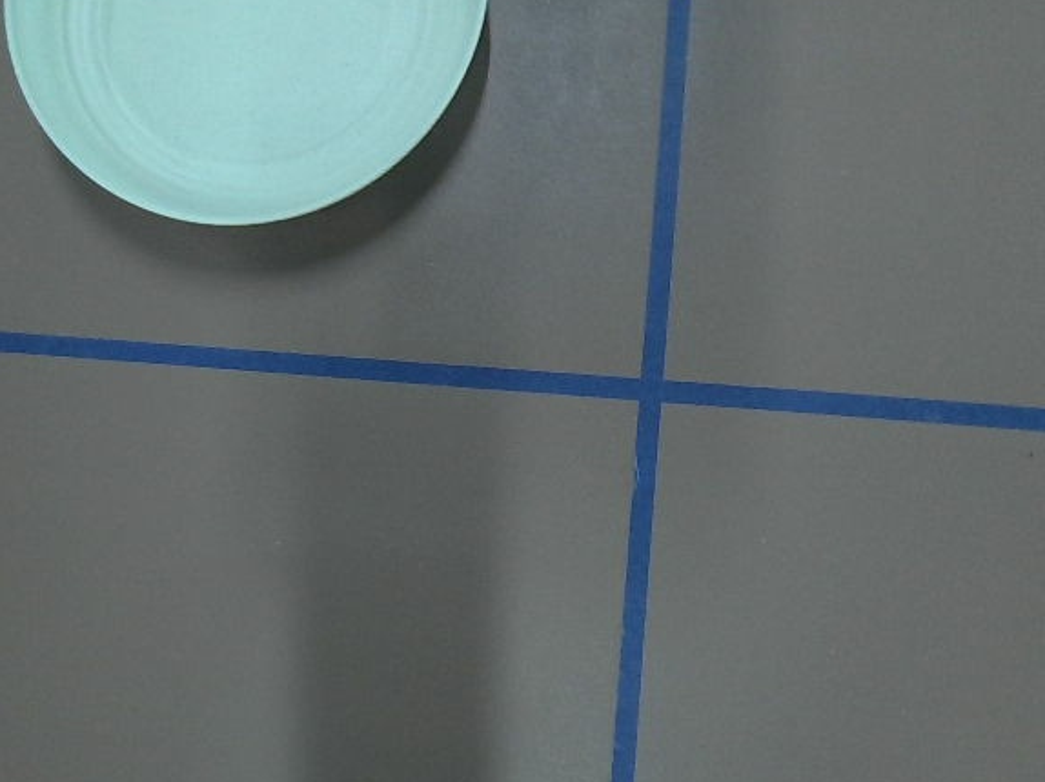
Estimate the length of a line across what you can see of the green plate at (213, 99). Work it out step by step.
True size ≈ 19.7 cm
Opposite edges: (28, 100), (448, 100)
Apparent size = 448 - 28 = 420 px
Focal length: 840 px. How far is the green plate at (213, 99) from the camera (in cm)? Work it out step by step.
Distance = focal length · true size / apparent size = 840 · 19.7 / 420 = 39.4 cm
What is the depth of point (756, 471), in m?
0.383
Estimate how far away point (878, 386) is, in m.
0.380
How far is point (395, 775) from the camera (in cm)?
39.2
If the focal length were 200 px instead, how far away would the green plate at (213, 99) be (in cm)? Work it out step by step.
Distance = focal length · true size / apparent size = 200 · 19.7 / 420 = 9.4 cm
